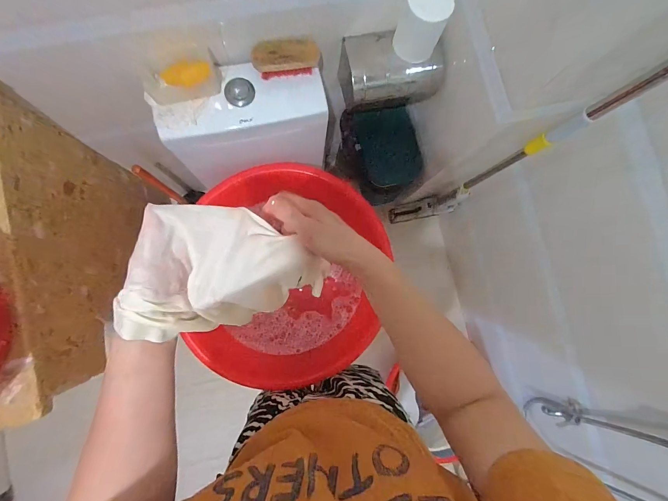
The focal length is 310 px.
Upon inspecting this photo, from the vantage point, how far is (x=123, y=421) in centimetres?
28.3

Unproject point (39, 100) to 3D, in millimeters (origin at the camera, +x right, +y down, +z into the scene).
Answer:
(-615, -315, 654)

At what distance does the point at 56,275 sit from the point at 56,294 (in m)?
0.038

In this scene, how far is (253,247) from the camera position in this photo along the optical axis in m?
0.322

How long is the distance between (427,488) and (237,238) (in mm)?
273

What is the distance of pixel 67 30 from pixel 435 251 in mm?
1362

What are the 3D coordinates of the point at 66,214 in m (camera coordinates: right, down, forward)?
(-0.579, -0.077, 0.678)

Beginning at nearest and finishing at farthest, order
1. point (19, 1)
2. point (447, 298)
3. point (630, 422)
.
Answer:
1. point (19, 1)
2. point (630, 422)
3. point (447, 298)

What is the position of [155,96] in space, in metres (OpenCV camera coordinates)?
(-0.346, -0.300, 0.608)

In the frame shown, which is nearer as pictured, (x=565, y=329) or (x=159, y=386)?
(x=159, y=386)

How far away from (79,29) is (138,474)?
775mm

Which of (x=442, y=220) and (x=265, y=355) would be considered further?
(x=442, y=220)

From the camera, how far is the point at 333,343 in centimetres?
79.4

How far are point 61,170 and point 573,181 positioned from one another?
118.2 centimetres

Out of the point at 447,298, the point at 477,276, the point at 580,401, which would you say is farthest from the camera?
the point at 447,298

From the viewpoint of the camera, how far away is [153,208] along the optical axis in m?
0.294

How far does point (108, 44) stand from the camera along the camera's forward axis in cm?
65.8

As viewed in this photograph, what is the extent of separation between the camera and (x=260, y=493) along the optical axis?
26.9cm

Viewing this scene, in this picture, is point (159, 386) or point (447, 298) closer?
point (159, 386)

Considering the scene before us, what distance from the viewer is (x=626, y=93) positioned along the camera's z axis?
47.5cm

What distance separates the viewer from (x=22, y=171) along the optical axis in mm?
575

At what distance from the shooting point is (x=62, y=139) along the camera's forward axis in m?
0.728

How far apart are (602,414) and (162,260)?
1052mm
